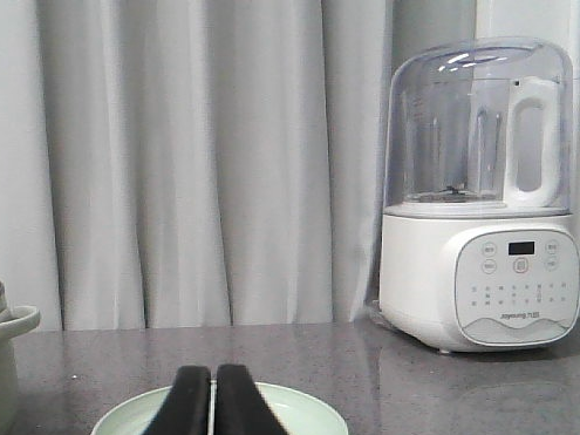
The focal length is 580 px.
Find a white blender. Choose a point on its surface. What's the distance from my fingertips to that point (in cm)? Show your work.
Where the fingertips would meet: at (214, 409), depth ≈ 12.0 cm
White blender: at (480, 269), depth ≈ 65.5 cm
Forward = object depth - fingertip depth = 65.5 - 12.0 = 53.5 cm
Right of the fingertips ≈ 29.6 cm
Down from the fingertips ≈ -2.4 cm
Straight-line distance = sqrt(forward^2 + right^2 + down^2) = sqrt(53.5^2 + 29.6^2 + (-2.4)^2) = 61.2 cm
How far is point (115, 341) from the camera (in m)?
0.81
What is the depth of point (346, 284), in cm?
87.7
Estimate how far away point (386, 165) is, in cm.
83.1
